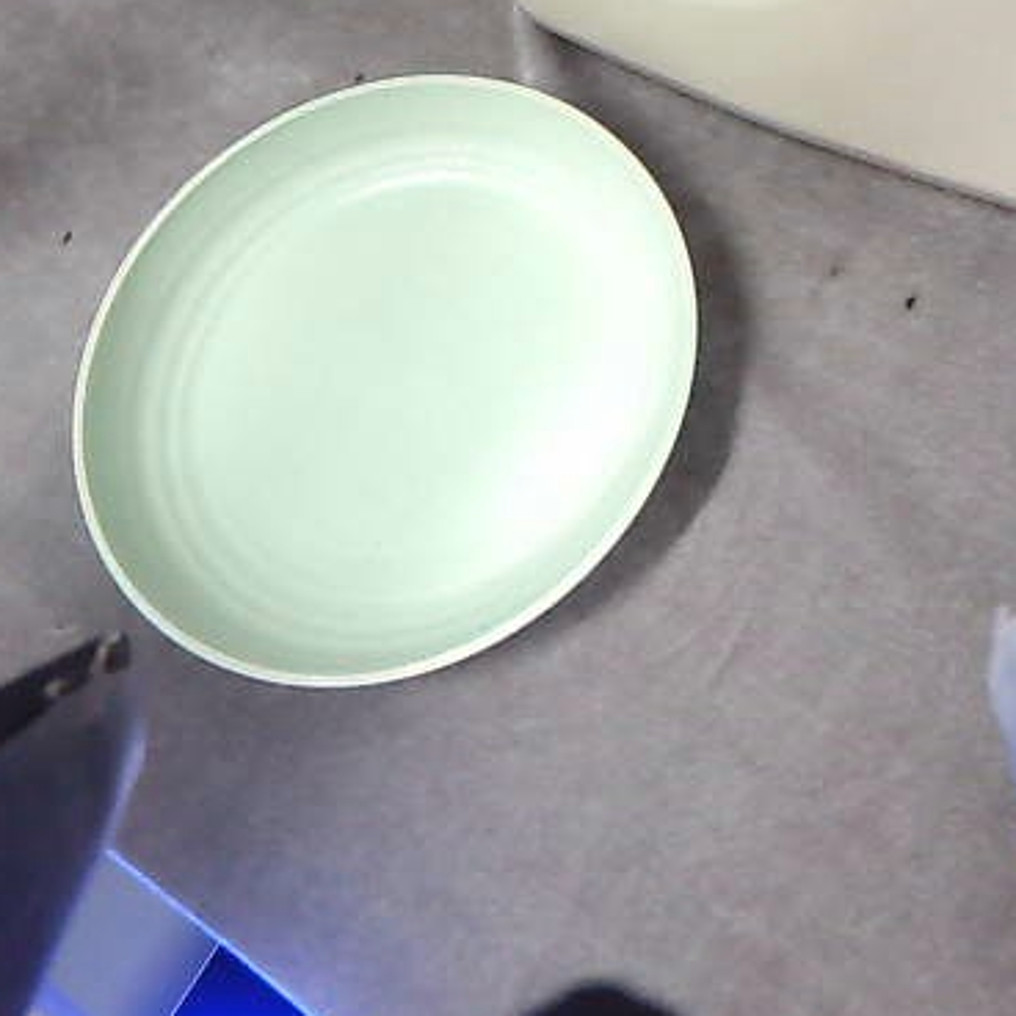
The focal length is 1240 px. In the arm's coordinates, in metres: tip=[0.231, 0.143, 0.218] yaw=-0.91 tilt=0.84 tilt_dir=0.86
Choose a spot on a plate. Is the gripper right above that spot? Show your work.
Plate: at (385, 376)
Spot straight below the gripper: (750, 880)
Offset right in the image ≈ -0.105 m
Offset up in the image ≈ 0.150 m
Image right, in the arm's axes = (cos(yaw), sin(yaw)) = (cos(-0.91), sin(-0.91)) = (0.614, -0.790)
Image up, in the arm's axes = (-sin(yaw), cos(yaw)) = (0.790, 0.614)
Move = offset right × image right + offset up × image up = -0.105 × (0.614, -0.790) + 0.150 × (0.790, 0.614) = (0.054, 0.175) m
New position = tip + move = (0.231, 0.143) + (0.054, 0.175) = (0.285, 0.318) m
Length of the move = √(0.054² + 0.175²) = 0.183 m
Lined up (within 0.02 m)? 0.183 ≥ 0.02, so no
